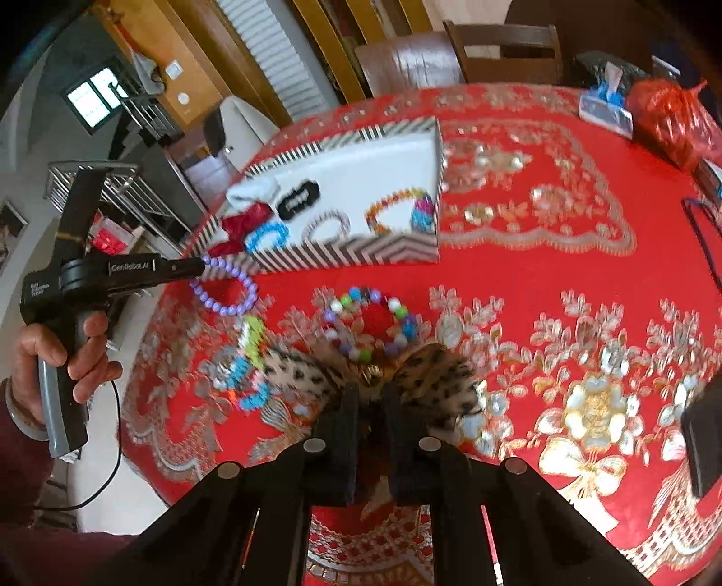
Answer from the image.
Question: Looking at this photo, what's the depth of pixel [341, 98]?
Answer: Around 39.4 in

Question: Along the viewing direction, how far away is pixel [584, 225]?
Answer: Around 7.3 in

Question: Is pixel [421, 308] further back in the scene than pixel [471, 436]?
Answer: Yes

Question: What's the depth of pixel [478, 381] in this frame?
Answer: Around 6.5 in

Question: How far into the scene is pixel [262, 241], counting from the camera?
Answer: Around 12.6 in

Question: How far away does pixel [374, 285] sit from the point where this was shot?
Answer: Around 9.1 in

